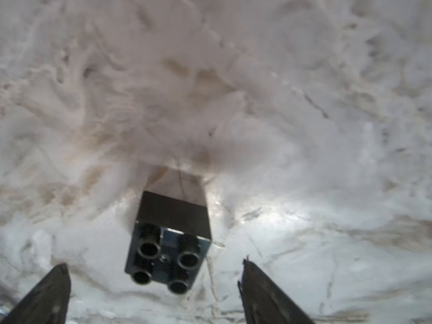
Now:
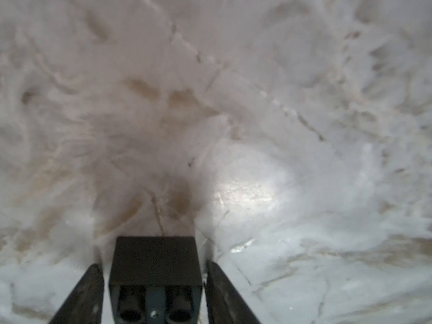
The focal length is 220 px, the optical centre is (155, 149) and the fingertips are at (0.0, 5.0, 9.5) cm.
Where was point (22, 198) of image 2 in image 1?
[73, 157]
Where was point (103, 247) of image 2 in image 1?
[132, 204]
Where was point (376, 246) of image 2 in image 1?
[382, 226]
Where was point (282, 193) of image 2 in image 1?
[290, 166]
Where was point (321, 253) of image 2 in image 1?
[328, 228]
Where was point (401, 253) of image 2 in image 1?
[408, 236]
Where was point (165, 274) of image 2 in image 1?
[180, 223]
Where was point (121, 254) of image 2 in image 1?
[145, 202]
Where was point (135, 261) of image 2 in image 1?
[156, 209]
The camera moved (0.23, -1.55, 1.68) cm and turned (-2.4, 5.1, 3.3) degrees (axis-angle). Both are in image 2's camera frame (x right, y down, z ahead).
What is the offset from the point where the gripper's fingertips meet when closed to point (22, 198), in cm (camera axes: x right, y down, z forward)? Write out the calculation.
In image 1: (73, 157)
Lens distortion: small
With the camera's turn undone = (73, 157) rotated by (2.4, -5.1, -3.3) degrees = (50, 153)
Disparity in y = 153 - 198 = -45 px
Pixels from centre = 153 - 149 = 4 px
Depth = (focal length × move down - pixels from centre × move ahead) / disparity = (220 × (-1.55) - 4 × 1.68) / (-45) = (-341 - 6.72) / (-45) = -347.72 / (-45) = 7.7 cm
Right of the camera = (x - centre x) × depth / focal length = (22 - 155) × 7.7 / 220 = -4.7 cm
Down from the camera = (y - centre y) × depth / focal length = (198 - 149) × 7.7 / 220 = 1.7 cm
From the fingertips = (right, down, depth) - fingertips = (-4.7, 1.7, 7.7) - (0.0, 5.0, 9.5) = (-4.7, -3.3, -1.8) cm
Between the fingers? no
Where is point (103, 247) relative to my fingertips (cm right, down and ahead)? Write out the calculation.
In image 1: (132, 204)
Lens distortion: small
With the camera's turn undone = (132, 204) rotated by (2.4, -5.1, -3.3) degrees = (115, 197)
Disparity in y = 197 - 247 = -50 px
Pixels from centre = 197 - 149 = 48 px
Depth = (focal length × move down - pixels from centre × move ahead) / disparity = (220 × (-1.55) - 48 × 1.68) / (-50) = (-341 - 80.64) / (-50) = -421.64 / (-50) = 8.4 cm
Right of the camera ≈ -2.0 cm
Down from the camera ≈ 3.5 cm
From the fingertips = (right, down, depth) - fingertips = (-2.0, 3.5, 8.4) - (0.0, 5.0, 9.5) = (-2.0, -1.5, -1.1) cm
Between the fingers? no
